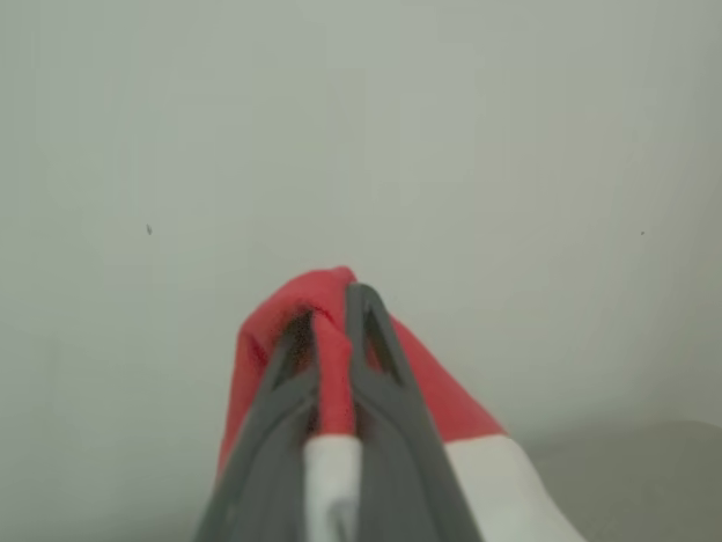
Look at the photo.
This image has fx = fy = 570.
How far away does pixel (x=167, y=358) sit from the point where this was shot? About 51.7 cm.
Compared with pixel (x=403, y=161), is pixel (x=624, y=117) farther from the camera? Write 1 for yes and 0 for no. 1
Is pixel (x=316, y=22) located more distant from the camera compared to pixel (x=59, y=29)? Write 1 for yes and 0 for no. 1
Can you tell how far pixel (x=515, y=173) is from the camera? About 60.3 cm.
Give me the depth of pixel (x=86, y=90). About 40.6 cm.
